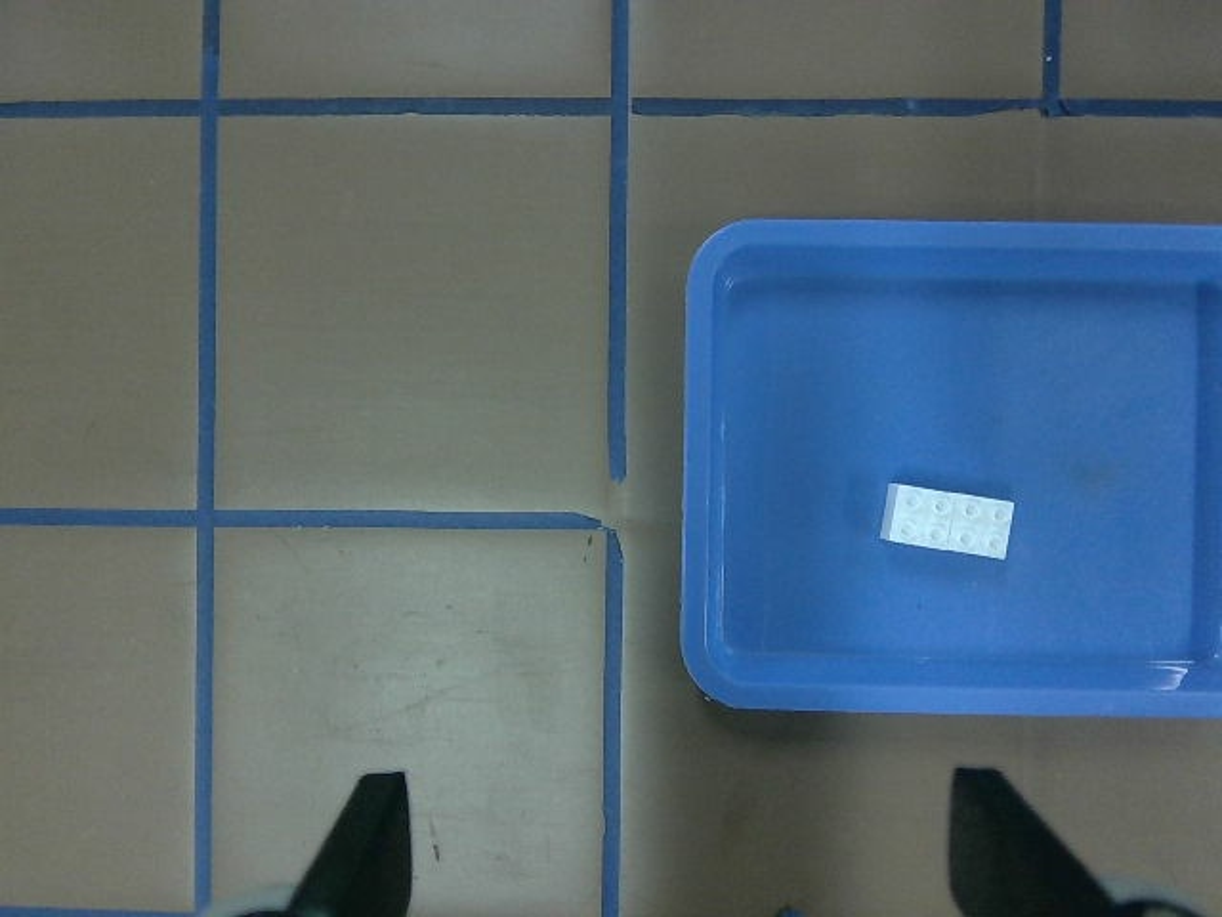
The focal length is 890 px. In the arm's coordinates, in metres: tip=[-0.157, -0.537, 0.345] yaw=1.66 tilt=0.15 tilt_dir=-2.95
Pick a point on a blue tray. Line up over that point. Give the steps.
Blue tray: pixel (1033, 363)
Spot straight below the gripper: (653, 582)
Offset right in the image ≈ 0.219 m
Offset up in the image ≈ 0.122 m
Image right, in the arm's axes = (cos(yaw), sin(yaw)) = (cos(1.66), sin(1.66)) = (-0.089, 0.996)
Image up, in the arm's axes = (-sin(yaw), cos(yaw)) = (-0.996, -0.089)
Move = offset right × image right + offset up × image up = 0.219 × (-0.089, 0.996) + 0.122 × (-0.996, -0.089) = (-0.141, 0.207) m
Goal = tip + move = (-0.157, -0.537) + (-0.141, 0.207) = (-0.298, -0.330) m
Distance to move = √((-0.141)² + 0.207²) = 0.250 m
Lined up before the move (within 0.02 m)? 0.250 ≥ 0.02, so no
